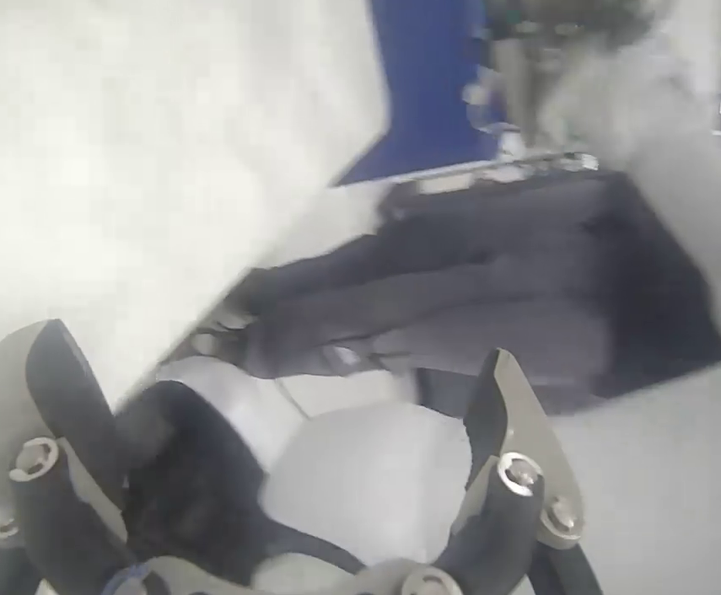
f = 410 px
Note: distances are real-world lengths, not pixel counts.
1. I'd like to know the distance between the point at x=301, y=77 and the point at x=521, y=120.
331 millimetres
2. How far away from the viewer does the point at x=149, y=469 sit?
643 millimetres
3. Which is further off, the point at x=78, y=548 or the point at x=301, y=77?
the point at x=301, y=77
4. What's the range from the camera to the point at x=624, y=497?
287 millimetres
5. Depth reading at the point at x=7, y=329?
176 millimetres
